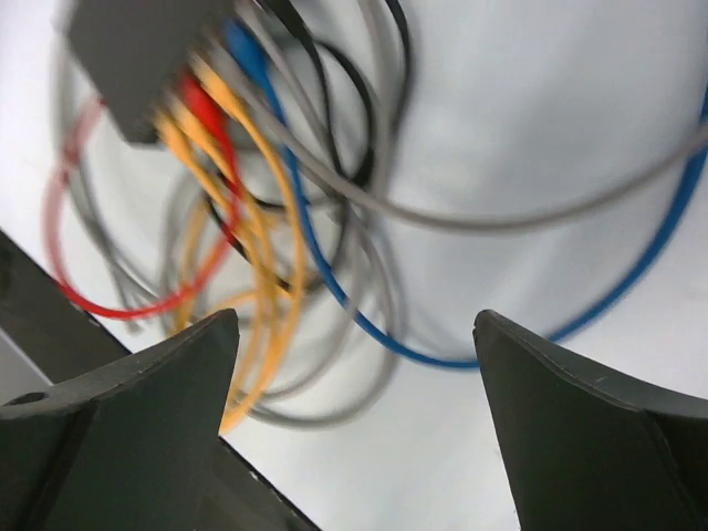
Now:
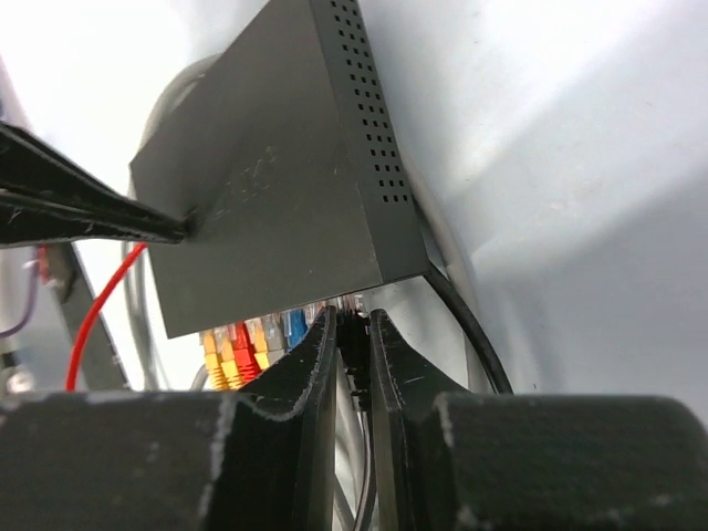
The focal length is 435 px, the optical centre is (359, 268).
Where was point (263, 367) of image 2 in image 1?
[226, 91]
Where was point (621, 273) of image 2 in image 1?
out of view
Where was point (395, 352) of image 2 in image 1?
on the gripper
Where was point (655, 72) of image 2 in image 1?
out of view
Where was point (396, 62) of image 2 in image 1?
out of view
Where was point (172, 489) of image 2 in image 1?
on the gripper
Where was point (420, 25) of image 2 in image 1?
out of view
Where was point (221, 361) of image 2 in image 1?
[192, 121]
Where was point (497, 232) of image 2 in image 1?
out of view
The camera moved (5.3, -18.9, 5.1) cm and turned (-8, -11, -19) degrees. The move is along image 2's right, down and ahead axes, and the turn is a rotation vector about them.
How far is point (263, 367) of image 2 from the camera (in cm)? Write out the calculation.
Same point in image 1: (226, 91)
Lens distortion: small
With the camera's turn undone = (226, 91) rotated by (8, 11, 19) degrees = (383, 0)
Disparity in y = 0 - 367 = -367 px
Pixels from centre = 0 - 268 = -268 px
Depth = (focal length × move down - pixels from centre × move ahead) / disparity = (435 × (-18.9) - (-268) × 5.1) / (-367) = (-8221.5 - (-1366.8)) / (-367) = -6854.7 / (-367) = 18.7 cm
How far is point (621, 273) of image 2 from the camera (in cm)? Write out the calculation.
Same point in image 1: out of view, so can't triangulate
Depth by eye ≈ 11.5 cm
